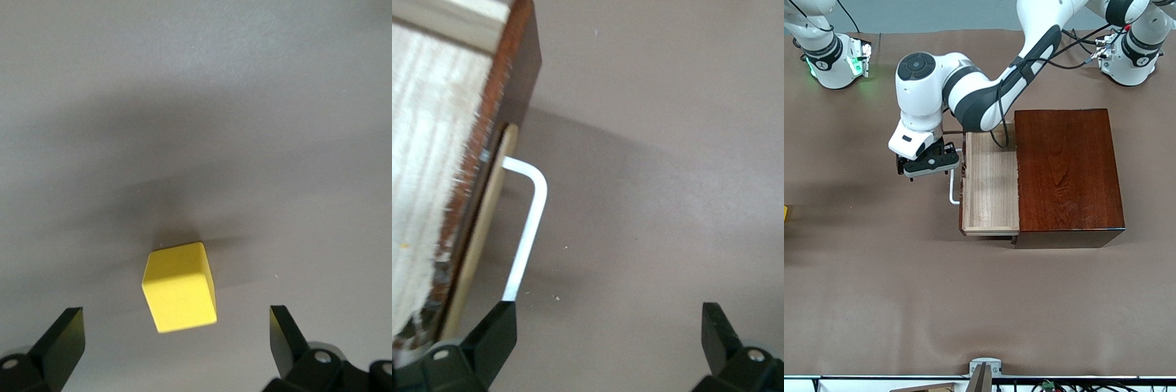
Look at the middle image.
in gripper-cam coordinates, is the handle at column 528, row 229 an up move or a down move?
up

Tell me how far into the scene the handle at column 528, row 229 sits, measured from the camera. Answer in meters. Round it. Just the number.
0.20

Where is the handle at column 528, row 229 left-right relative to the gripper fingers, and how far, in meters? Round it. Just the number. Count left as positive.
0.05

